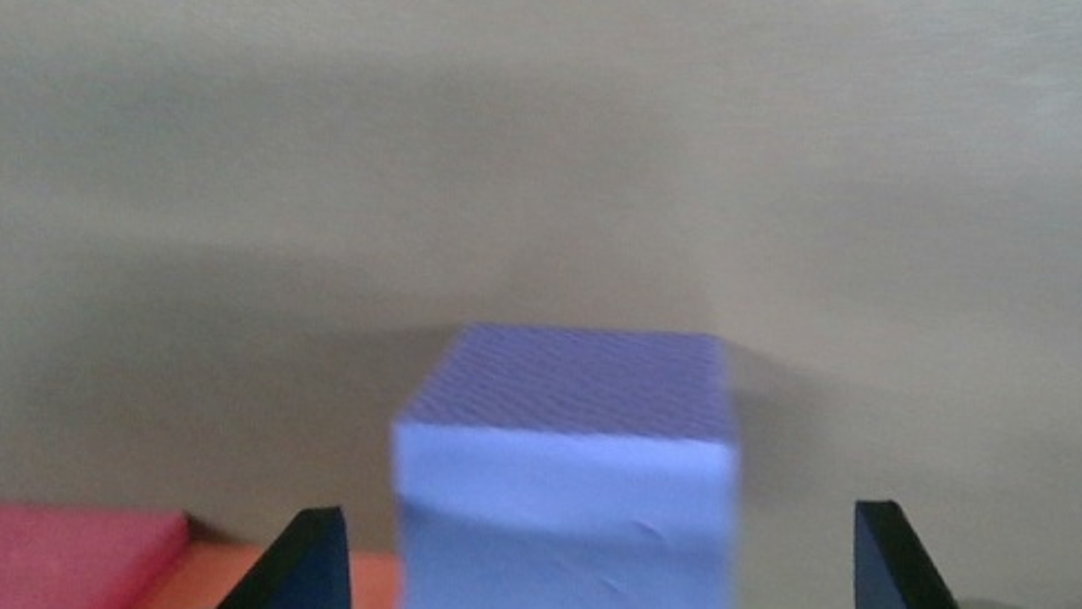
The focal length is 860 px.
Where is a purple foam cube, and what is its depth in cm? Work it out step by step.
Location: (567, 458)
Opposite edges: (400, 524), (733, 533)
Apparent span = √((733 - 400)² + (533 - 524)²) = 333 px
True span ≈ 5.9 cm
Depth = focal length × true span / apparent span = 860 × 5.9 / 333 = 15.2 cm
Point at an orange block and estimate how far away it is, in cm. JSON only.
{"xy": [374, 585], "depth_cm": 21.2}
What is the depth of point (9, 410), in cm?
21.4
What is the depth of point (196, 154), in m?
0.203
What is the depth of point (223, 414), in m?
0.213
